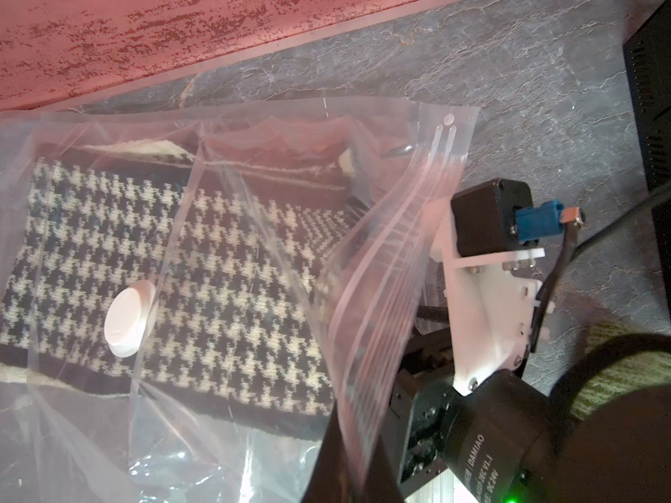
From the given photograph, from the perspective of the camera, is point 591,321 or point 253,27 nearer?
point 591,321

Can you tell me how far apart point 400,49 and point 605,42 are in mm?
204

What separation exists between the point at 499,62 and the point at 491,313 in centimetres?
26.3

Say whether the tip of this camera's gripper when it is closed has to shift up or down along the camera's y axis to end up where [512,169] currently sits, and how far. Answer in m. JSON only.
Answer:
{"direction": "up", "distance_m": 0.122}

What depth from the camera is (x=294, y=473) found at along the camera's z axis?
0.686 feet

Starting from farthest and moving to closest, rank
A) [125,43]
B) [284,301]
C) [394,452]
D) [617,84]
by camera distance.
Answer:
[125,43] > [617,84] > [284,301] > [394,452]

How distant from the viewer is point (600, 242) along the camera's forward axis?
0.23 meters

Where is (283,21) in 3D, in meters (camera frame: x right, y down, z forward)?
(-0.057, -0.242, 0.317)

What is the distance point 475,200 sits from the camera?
13.6 centimetres

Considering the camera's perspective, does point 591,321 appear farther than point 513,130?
No

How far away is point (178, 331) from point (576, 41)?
450 millimetres

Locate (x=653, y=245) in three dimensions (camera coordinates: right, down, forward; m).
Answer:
(0.277, -0.005, 0.226)

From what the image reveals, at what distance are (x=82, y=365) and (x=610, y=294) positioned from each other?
0.44m

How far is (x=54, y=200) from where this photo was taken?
266 mm

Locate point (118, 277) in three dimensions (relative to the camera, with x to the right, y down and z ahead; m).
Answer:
(-0.178, 0.020, 0.244)

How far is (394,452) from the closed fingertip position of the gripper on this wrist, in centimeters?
6.0

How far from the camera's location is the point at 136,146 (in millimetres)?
278

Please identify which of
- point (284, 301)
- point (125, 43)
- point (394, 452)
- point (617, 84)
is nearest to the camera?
point (394, 452)

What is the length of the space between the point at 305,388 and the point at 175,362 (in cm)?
10.3

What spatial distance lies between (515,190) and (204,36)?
0.36 metres

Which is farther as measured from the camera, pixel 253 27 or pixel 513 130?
pixel 253 27

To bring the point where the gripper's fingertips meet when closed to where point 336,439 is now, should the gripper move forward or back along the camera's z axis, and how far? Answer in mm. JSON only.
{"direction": "back", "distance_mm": 22}

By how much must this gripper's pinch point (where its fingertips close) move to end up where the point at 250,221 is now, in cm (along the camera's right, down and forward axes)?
(-7.5, -7.2, 13.9)

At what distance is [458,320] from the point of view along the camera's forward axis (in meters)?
0.14

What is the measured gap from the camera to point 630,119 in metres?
0.25

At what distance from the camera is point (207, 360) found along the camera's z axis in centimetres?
22.1

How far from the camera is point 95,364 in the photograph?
237 millimetres
